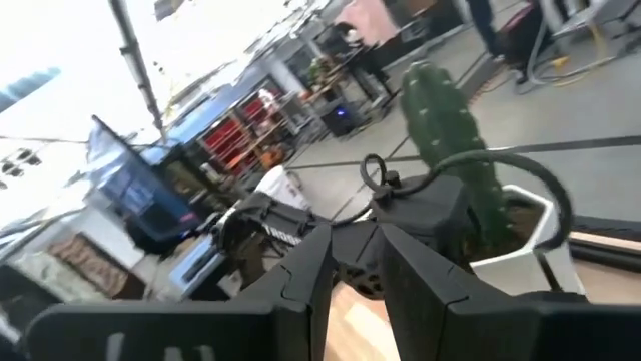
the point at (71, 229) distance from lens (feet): 15.7
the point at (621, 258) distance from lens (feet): 1.3
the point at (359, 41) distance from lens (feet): 16.3
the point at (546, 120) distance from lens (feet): 7.4
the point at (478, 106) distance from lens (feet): 10.0
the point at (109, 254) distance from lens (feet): 16.5
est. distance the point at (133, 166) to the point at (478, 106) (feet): 9.7
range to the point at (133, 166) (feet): 3.5
